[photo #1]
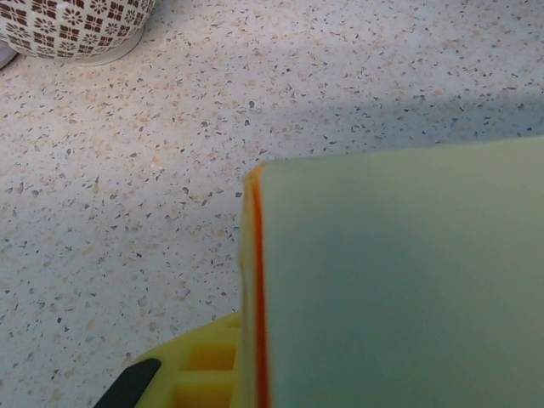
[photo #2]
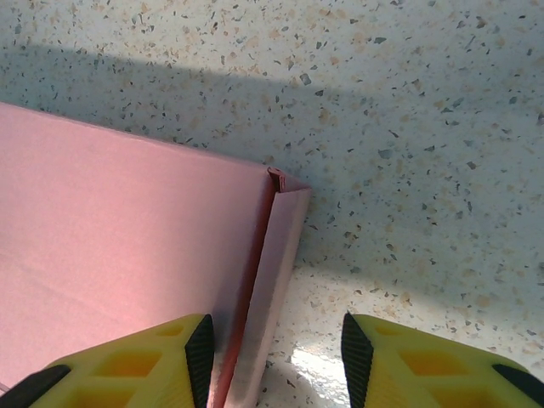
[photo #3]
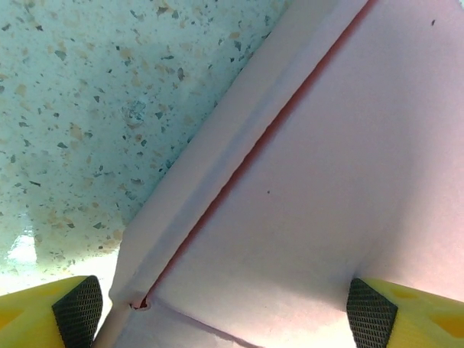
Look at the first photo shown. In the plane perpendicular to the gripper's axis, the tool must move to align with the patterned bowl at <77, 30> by 9.1cm to the left and 7.5cm up.
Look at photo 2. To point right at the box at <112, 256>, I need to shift 5.4cm to the left and 1.1cm up.
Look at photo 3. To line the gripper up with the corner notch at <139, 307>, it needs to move 2.1cm to the left.
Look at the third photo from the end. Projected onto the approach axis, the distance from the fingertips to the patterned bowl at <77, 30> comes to 9.9cm.
